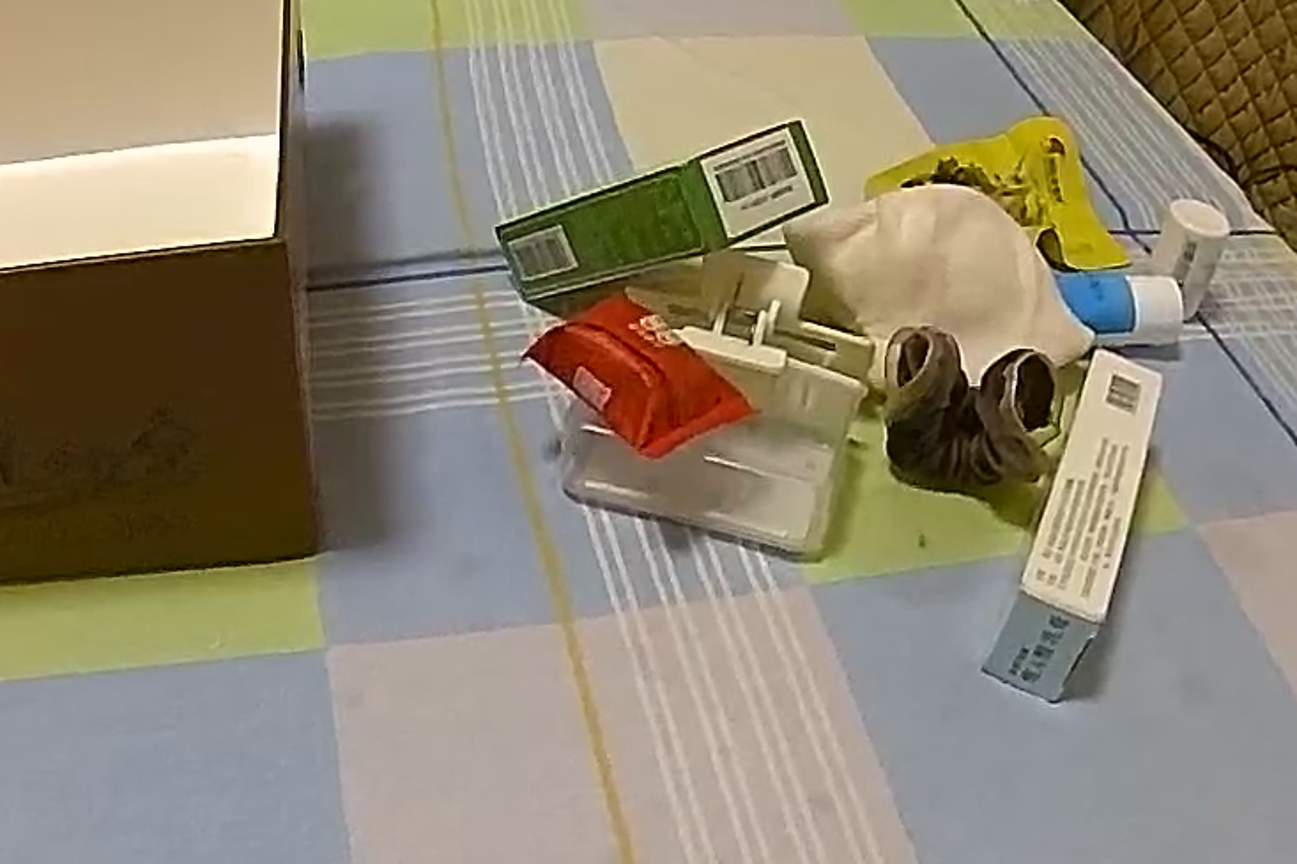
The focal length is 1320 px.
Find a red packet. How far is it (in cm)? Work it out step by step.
Position in the image: (637, 370)
Edge pixels: (567, 319), (702, 436)
Span in pixels = √((702 - 567)² + (436 - 319)²) = 179 px
Physical span ≈ 5.2 cm
Distance = focal length · physical span / span in pixels = 1320 · 5.2 / 179 = 38.3 cm
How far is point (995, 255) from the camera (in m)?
0.431
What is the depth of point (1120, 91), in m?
0.610
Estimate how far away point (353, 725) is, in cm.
34.5
